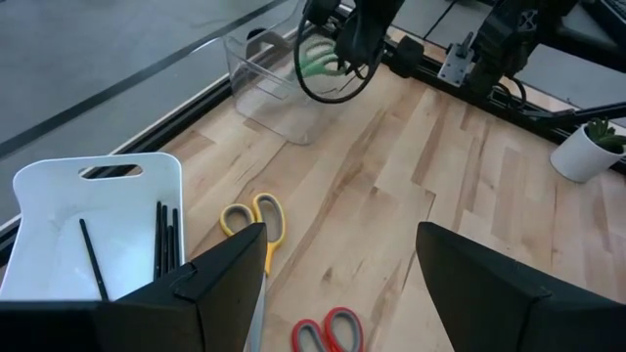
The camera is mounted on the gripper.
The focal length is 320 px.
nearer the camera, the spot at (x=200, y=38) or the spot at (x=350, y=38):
the spot at (x=350, y=38)
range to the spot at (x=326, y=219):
16.1 in
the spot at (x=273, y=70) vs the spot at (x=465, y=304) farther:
the spot at (x=273, y=70)
